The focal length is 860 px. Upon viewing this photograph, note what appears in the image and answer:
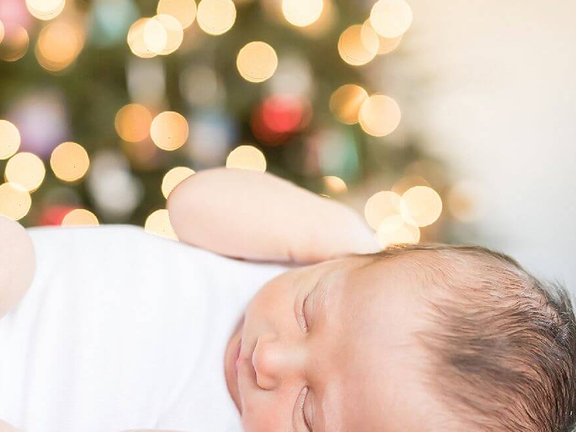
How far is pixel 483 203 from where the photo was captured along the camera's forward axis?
12.6 ft

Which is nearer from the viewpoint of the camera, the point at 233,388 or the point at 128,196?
the point at 233,388

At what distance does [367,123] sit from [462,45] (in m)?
1.42

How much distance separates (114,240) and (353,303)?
33cm

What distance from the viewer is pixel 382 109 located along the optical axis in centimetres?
262

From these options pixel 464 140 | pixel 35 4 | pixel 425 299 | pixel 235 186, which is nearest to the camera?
pixel 425 299

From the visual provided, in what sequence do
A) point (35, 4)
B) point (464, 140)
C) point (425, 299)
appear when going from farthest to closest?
point (464, 140), point (35, 4), point (425, 299)

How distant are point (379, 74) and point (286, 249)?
5.25ft

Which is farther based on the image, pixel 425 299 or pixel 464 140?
pixel 464 140

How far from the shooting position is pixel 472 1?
385 cm

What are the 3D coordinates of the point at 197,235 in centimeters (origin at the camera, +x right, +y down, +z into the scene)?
(-12, 3, 117)

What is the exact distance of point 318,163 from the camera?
98.2 inches

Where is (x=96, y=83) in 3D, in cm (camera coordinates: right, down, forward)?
(-53, -37, 237)

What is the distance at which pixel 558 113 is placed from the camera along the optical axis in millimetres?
3940

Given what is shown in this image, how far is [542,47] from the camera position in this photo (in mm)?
3919

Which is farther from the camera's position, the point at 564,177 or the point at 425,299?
the point at 564,177

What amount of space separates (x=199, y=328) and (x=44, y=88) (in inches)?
55.4

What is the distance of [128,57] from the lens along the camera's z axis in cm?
236

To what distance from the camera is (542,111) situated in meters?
3.94

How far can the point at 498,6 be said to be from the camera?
388 cm

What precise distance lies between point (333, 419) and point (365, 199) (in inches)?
87.5

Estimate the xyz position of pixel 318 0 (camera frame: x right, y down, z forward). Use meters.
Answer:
(0.08, -0.61, 2.52)

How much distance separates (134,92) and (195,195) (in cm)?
134
